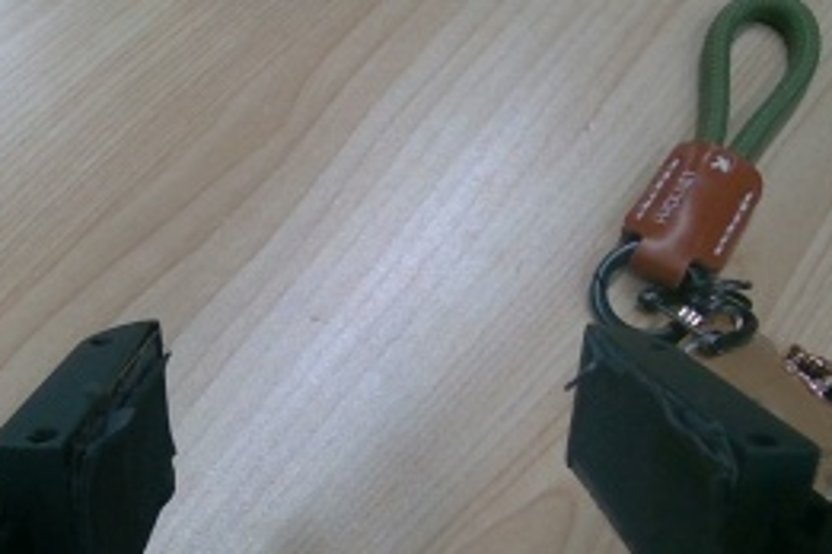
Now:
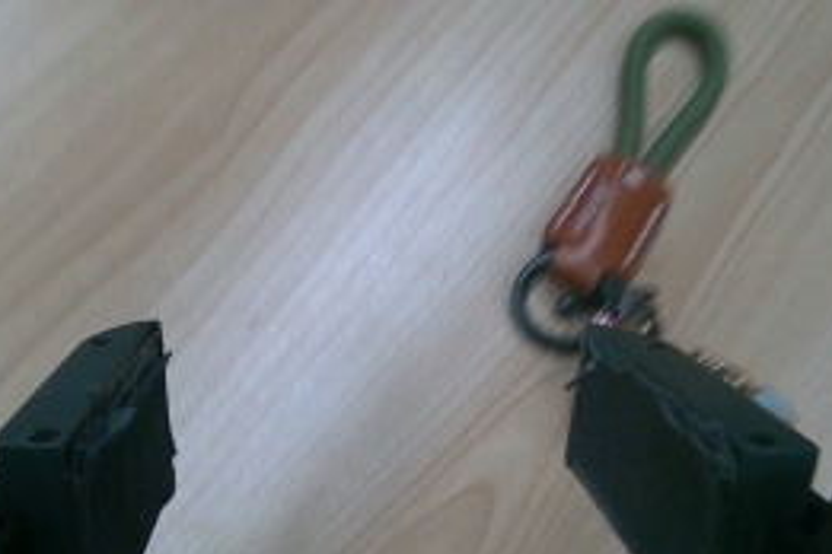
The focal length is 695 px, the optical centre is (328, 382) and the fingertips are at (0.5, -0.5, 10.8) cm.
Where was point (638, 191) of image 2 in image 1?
[727, 178]
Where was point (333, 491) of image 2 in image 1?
[403, 492]
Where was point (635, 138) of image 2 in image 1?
[721, 124]
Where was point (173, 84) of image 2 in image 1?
[234, 77]
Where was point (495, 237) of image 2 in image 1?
[573, 227]
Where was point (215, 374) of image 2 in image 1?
[277, 368]
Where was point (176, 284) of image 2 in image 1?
[237, 277]
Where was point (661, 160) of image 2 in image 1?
[749, 146]
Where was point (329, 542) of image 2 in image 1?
[401, 546]
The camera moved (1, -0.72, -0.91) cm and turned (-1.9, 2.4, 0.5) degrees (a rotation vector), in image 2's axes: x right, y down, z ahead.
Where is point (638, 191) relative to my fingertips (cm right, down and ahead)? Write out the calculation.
Match in image 1: (727, 178)
Lens distortion: small
Corrected for the turn = (727, 178) rotated by (1.9, -2.4, -0.5) degrees = (691, 154)
Parallax in x = 691 − 638 = 53 px
Pixels from centre = 691 − 328 = 363 px
Depth = (focal length × move right − pixels from centre × move ahead) / parallax = (695 × 1 − 363 × (-0.91)) / 53 = (695 − (-330.33)) / 53 = 1025.33 / 53 = 19.3 cm
Right of the camera = (x − centre x) × depth / focal length = (638 − 328) × 19.3 / 695 = 8.6 cm
Down from the camera = (y − centre y) × depth / focal length = (191 − 382) × 19.3 / 695 = -5.3 cm
From the fingertips = (right, down, depth) − fingertips = (8.6, -5.3, 19.3) − (0.5, -0.5, 10.8) = (8.1, -4.8, 8.5) cm
Would the fingertips close on that exact spot? no
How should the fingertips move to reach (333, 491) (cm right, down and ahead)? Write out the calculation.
Match in image 1: (403, 492)
Lens distortion: small
Corrected for the turn = (403, 492) rotated by (1.9, -2.4, -0.5) degrees = (374, 468)
Parallax in x = 374 − 333 = 41 px
Pixels from centre = 374 − 328 = 46 px
Depth = (focal length × move right − pixels from centre × move ahead) / parallax = (695 × 1 − 46 × (-0.91)) / 41 = (695 − (-41.86)) / 41 = 736.86 / 41 = 18.0 cm
Right of the camera = (x − centre x) × depth / focal length = (333 − 328) × 18.0 / 695 = 0.1 cm
Down from the camera = (y − centre y) × depth / focal length = (491 − 382) × 18.0 / 695 = 2.8 cm
From the fingertips = (right, down, depth) − fingertips = (0.1, 2.8, 18.0) − (0.5, -0.5, 10.8) = (-0.4, 3.3, 7.2) cm
Would the fingertips close on that exact spot? no
